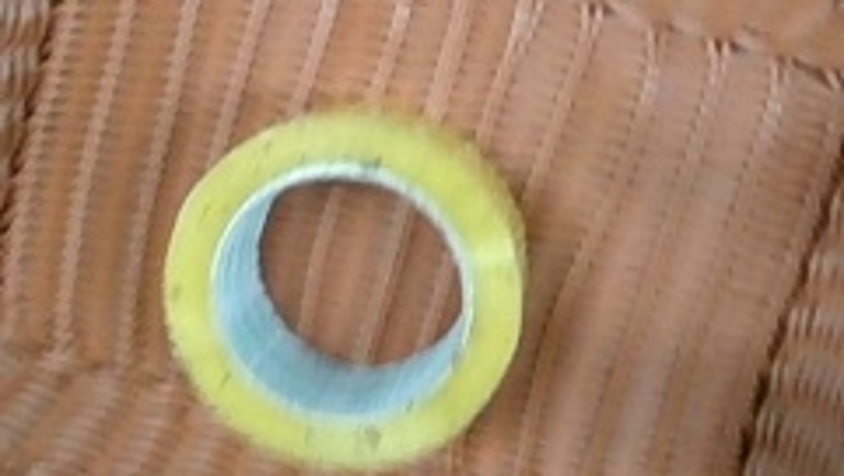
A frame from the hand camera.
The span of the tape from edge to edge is 11.1 cm.
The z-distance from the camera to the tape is 43.0 cm.
